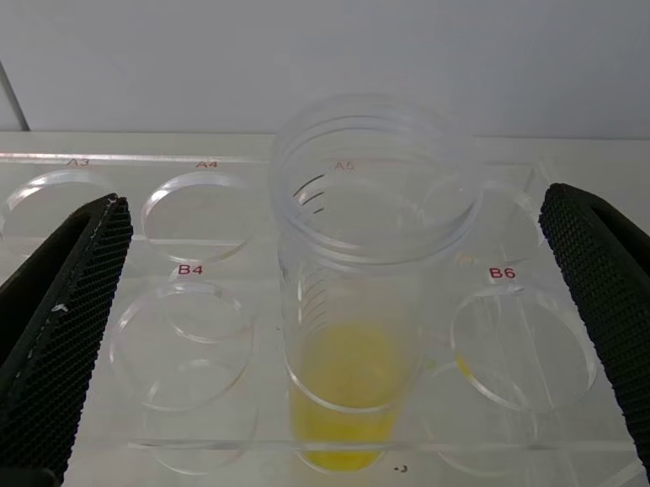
the spot at [611, 6] depth estimate = 0.230 m.
the spot at [164, 186] distance to camera = 0.238 m.
closest between the spot at [503, 208] and the spot at [647, 304] = The spot at [647, 304].
